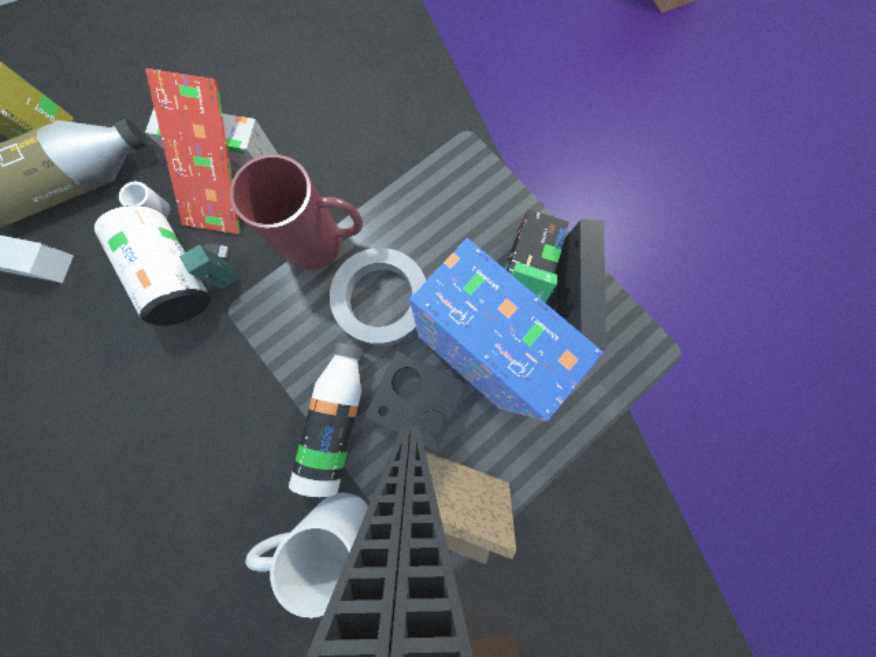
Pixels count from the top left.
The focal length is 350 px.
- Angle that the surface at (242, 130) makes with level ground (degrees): 1
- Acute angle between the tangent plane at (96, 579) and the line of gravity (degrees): 90
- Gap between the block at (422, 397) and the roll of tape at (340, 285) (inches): 0.4
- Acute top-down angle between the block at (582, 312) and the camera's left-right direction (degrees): 86
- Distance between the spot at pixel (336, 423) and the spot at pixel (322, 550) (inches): 5.6
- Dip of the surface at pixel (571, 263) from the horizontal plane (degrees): 90
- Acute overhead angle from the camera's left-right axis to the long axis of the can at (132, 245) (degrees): 57
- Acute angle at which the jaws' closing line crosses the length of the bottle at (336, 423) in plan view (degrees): 78
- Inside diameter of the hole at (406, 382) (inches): 1.3
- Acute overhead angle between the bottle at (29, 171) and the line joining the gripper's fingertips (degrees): 26
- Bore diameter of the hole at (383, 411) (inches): 0.4
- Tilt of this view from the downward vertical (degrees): 10
